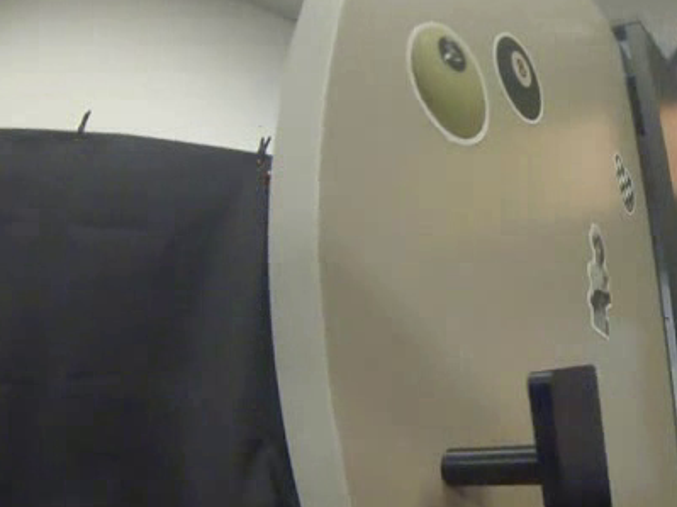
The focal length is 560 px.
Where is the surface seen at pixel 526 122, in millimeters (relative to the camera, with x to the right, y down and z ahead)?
(68, -61, 203)

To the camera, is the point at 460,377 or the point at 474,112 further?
the point at 474,112

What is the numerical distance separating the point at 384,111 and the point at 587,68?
24.5cm

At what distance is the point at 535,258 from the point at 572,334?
42 mm

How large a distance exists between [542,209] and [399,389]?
11.7 cm

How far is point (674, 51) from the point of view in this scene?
94.1cm

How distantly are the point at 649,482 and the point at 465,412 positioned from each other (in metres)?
0.199

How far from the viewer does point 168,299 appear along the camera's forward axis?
0.683m

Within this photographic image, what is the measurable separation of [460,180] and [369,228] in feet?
0.153

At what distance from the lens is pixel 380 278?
4.59 inches

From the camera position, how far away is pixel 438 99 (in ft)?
0.495

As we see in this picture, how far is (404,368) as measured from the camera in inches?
4.50

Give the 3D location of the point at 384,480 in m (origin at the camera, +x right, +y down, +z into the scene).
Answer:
(0.007, 0.050, 0.100)

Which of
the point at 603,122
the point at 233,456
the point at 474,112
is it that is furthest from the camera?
the point at 233,456

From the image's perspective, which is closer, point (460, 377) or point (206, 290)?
point (460, 377)

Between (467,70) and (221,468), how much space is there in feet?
1.882

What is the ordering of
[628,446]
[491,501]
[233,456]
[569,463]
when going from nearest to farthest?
[569,463] < [491,501] < [628,446] < [233,456]

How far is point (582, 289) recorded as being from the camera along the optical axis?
0.695 feet

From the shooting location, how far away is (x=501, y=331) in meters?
0.149

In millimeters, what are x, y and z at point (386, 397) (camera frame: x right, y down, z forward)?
(9, 33, 107)

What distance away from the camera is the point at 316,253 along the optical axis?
0.346 feet

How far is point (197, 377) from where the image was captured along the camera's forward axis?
0.650 meters

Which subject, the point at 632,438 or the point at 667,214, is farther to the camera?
the point at 667,214
